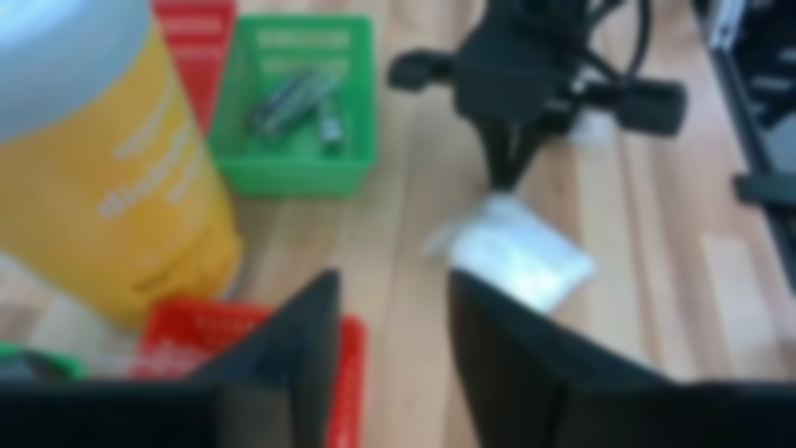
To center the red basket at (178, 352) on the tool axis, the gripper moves 10.5 centimetres left and 9.3 centimetres down.
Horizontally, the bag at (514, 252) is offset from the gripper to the right.
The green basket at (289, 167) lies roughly 19.4 centimetres from the fingertips.
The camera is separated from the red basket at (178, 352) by 23.2 centimetres.
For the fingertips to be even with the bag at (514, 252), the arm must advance 17.0 centimetres.
